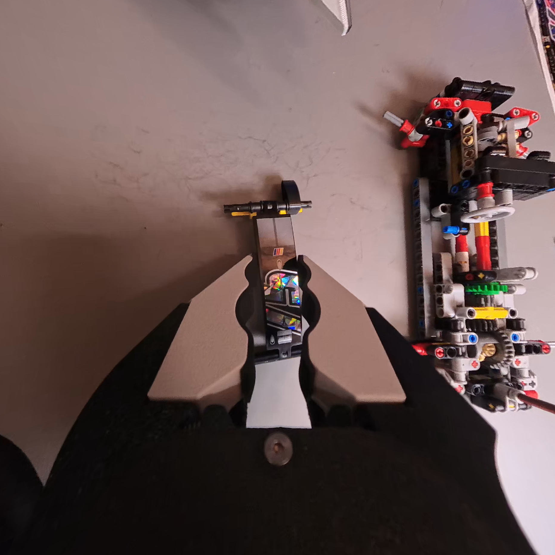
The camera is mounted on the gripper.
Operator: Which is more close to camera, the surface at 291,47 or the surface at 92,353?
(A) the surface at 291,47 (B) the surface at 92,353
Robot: B
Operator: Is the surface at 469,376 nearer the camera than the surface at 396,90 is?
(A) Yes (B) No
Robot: A
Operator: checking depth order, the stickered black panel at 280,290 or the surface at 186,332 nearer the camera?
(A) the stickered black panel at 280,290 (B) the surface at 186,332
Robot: B
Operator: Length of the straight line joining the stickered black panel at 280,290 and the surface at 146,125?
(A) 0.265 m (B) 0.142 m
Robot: B
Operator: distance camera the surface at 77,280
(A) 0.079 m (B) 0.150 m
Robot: B
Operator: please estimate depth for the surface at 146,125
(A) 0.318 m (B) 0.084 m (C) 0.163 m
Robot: C
